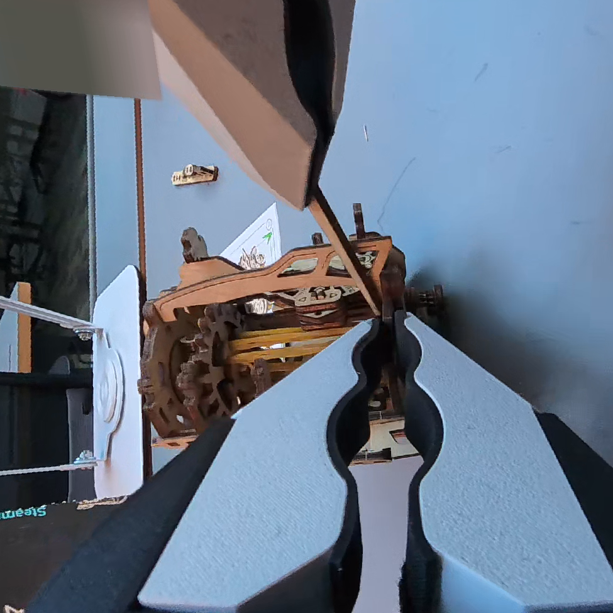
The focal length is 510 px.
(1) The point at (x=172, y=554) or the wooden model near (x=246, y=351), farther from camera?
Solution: The wooden model near (x=246, y=351).
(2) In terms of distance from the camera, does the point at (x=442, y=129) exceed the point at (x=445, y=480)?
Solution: Yes.
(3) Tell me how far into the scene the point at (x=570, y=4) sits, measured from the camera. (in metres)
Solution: 0.156 metres.
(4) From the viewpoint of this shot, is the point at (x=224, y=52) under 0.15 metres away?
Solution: Yes.
